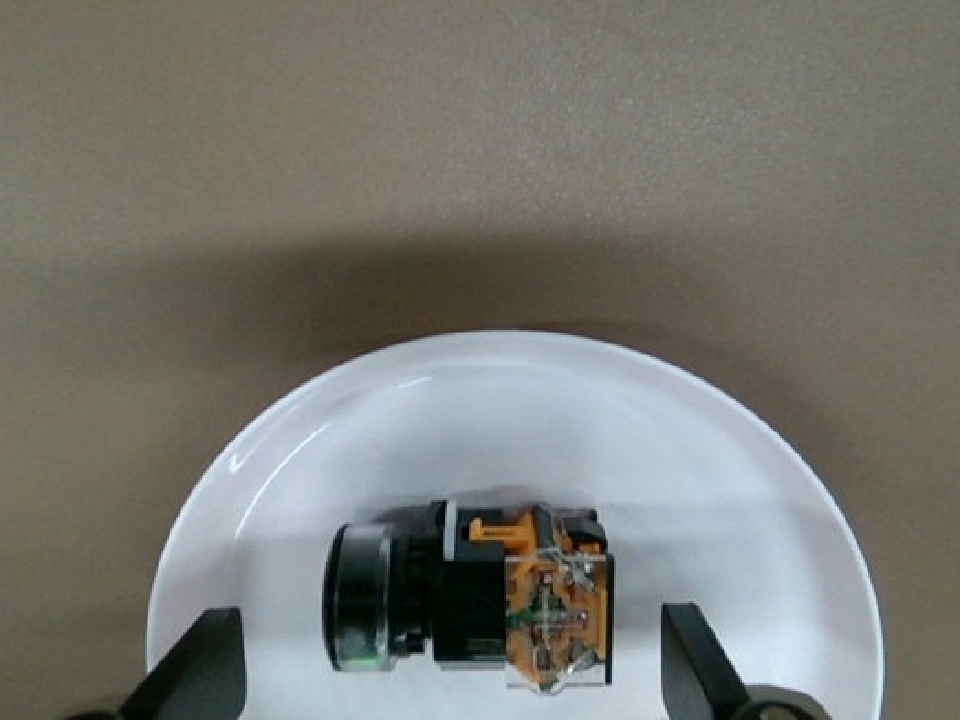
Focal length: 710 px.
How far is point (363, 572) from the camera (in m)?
0.17
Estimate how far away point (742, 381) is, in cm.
18.2
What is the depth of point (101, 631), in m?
0.20
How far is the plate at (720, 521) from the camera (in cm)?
17.7
